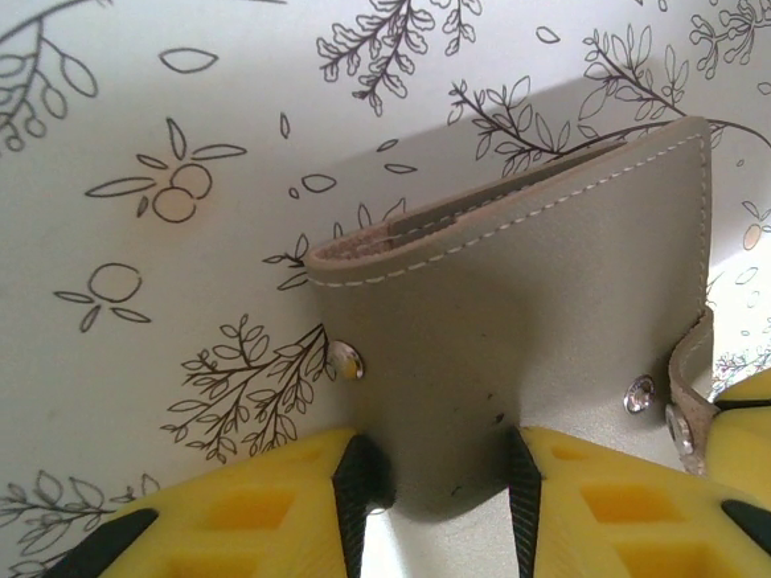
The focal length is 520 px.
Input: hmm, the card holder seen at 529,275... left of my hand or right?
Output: right
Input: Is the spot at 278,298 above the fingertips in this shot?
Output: yes
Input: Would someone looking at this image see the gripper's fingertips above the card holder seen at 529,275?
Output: no
